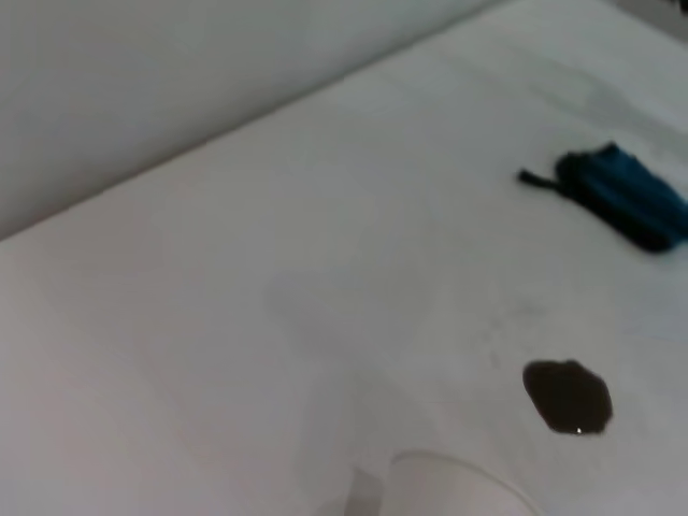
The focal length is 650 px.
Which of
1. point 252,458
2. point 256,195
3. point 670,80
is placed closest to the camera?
point 252,458

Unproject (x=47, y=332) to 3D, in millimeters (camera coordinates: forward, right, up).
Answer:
(372, -163, -41)

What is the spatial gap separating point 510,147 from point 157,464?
0.41m

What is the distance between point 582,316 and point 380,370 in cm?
16.5

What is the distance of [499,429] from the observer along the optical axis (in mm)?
394

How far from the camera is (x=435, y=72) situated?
25.60 inches

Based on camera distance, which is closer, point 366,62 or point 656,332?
point 656,332

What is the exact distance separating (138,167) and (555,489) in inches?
14.12

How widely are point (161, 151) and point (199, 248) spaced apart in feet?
0.36

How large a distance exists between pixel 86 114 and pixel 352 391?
0.24m

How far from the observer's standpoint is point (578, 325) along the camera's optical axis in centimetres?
46.4

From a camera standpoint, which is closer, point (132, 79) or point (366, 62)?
point (132, 79)

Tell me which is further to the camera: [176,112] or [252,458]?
[176,112]

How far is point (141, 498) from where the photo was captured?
325 mm

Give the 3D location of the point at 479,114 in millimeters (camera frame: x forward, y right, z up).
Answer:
(617, 134, 137)

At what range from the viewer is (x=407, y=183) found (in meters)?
0.53

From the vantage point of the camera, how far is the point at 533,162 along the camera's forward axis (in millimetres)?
584

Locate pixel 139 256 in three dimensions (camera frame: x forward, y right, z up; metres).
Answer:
(0.421, -0.126, 0.003)

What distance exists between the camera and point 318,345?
0.41 m

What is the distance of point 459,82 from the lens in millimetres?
648

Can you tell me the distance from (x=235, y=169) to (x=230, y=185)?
0.061ft

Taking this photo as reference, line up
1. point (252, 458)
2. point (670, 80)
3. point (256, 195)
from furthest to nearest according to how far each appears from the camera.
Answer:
point (670, 80), point (256, 195), point (252, 458)

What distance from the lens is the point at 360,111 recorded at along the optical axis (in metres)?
0.58
